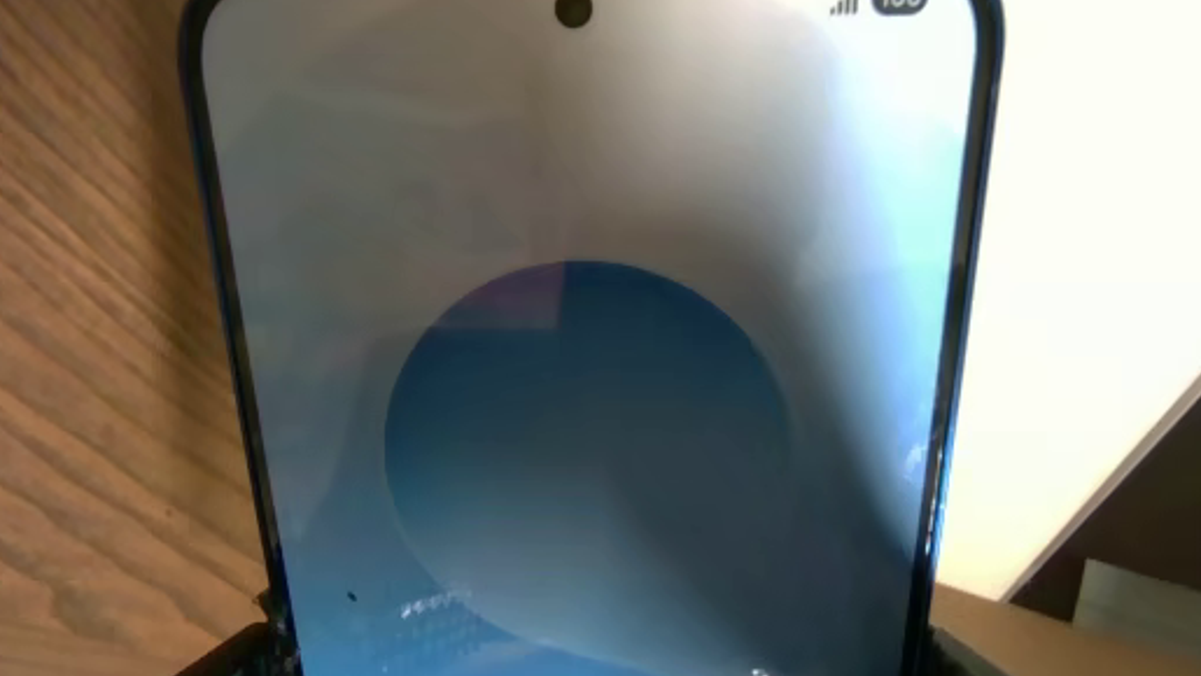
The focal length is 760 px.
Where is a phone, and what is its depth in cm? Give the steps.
Pixel: (591, 203)
Edges: (239, 403), (952, 403)
Span in pixels = 952 − 239 = 713 px
Actual span ≈ 7.3 cm
Distance from the camera = focal length × actual span ÷ span in pixels = 760 × 7.3 ÷ 713 = 7.8 cm
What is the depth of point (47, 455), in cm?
21.3
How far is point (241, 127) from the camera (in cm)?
6.9
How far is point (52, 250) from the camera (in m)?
0.20
